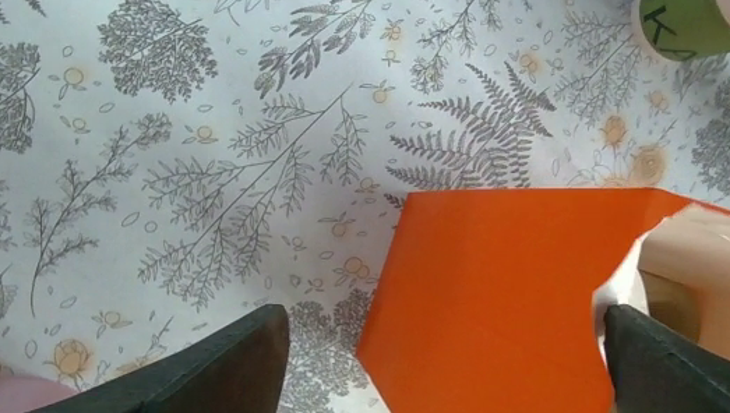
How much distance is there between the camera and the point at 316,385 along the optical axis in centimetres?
38.0

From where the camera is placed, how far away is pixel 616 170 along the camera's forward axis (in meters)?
0.418

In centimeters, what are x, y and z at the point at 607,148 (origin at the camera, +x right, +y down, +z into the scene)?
(17.6, -4.2, 41.7)

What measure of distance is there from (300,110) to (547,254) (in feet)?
0.736

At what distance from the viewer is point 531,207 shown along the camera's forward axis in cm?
21.9

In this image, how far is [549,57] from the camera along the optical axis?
1.344 ft

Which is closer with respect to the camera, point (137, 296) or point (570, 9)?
point (137, 296)

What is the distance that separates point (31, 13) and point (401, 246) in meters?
0.236

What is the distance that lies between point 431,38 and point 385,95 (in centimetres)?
5.0

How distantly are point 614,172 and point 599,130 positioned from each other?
0.033 m

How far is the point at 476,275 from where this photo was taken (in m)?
0.243

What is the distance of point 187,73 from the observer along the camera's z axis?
0.370m

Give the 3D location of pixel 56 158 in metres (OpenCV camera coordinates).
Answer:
(-0.166, -0.026, 0.357)

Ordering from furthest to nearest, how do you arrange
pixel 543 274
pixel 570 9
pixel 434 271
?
pixel 570 9 → pixel 434 271 → pixel 543 274

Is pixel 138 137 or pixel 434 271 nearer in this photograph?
pixel 434 271

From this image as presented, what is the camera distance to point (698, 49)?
37.2 cm

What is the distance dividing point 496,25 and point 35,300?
1.058ft

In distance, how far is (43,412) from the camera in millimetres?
87

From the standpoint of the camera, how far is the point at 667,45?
1.284ft

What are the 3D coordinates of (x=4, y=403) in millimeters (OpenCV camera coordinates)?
(-173, 97, 316)

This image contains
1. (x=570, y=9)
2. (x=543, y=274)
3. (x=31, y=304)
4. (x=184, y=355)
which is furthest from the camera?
(x=570, y=9)

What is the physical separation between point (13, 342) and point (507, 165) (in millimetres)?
308

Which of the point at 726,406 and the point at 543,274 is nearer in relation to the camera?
the point at 726,406
